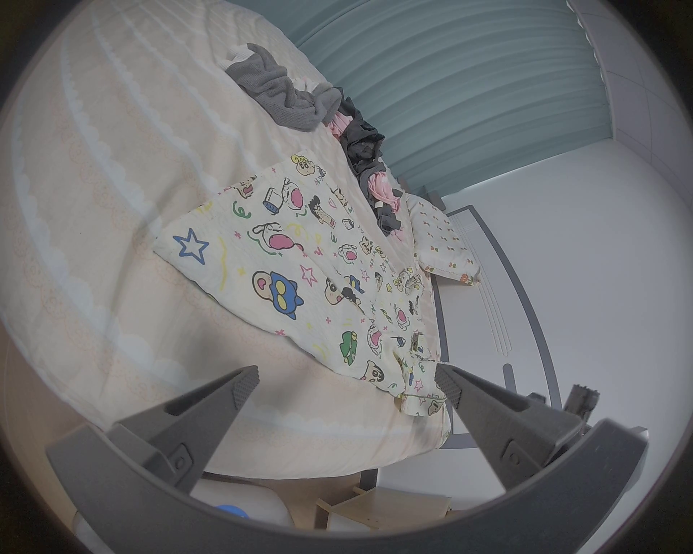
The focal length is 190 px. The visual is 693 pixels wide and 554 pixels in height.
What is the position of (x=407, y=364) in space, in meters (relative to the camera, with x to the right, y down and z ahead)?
(0.119, 0.169, 0.332)

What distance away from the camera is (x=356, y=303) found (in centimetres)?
27.2

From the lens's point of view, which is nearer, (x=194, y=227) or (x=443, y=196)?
(x=194, y=227)

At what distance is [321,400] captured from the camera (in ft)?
0.593

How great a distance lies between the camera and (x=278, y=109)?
251mm

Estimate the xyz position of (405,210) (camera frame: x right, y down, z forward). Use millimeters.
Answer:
(344, -383, 1006)

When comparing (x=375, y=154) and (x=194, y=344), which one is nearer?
(x=194, y=344)

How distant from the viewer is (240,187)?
17.6 cm

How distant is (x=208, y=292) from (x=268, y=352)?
0.073 metres

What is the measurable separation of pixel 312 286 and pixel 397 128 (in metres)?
1.537

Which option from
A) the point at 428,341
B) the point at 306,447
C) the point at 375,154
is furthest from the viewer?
the point at 428,341

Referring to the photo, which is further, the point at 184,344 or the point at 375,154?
the point at 375,154

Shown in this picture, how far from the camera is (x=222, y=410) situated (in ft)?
0.196

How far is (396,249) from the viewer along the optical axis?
0.613 m

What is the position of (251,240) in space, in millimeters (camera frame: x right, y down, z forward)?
(-90, -36, 166)

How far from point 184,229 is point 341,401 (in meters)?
0.239

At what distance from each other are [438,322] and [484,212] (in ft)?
2.997

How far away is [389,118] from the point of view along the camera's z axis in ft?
3.619

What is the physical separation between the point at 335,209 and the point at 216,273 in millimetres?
249

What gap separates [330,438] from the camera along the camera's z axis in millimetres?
169

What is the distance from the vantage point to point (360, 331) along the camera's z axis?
0.268 meters

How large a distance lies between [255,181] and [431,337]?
0.682 meters

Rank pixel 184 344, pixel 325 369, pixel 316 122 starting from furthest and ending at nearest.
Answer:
1. pixel 316 122
2. pixel 325 369
3. pixel 184 344
